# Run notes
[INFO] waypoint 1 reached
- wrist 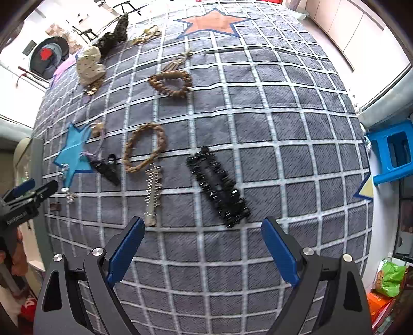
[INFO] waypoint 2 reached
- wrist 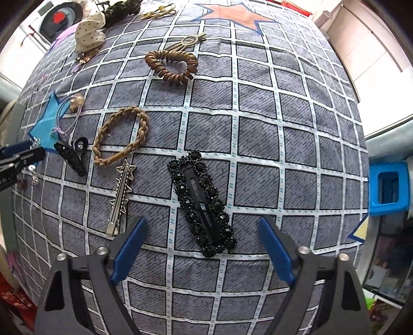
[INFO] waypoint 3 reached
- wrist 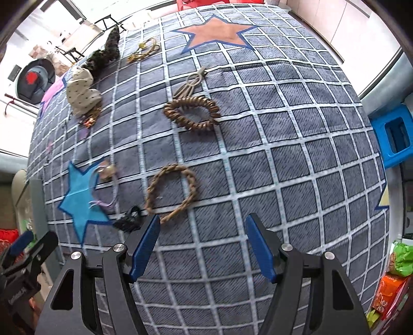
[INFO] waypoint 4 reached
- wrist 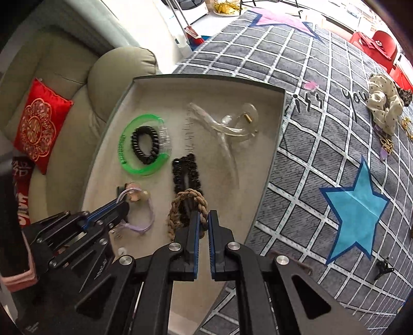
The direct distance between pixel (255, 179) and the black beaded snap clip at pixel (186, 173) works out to 72 mm.
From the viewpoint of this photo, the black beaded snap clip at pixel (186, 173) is 167 mm away.
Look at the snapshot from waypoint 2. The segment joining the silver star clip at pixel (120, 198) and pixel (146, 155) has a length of 41 mm.
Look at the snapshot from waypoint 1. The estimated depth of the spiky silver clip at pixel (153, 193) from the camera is 159 mm.
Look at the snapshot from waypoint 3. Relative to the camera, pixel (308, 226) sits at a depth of 128 mm.
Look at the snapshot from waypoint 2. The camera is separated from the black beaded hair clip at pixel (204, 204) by 115 mm.
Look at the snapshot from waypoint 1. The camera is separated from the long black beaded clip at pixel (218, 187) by 148 mm.
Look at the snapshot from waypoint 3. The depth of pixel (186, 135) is 162 mm.
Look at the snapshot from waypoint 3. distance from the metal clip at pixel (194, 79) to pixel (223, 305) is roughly 264 mm
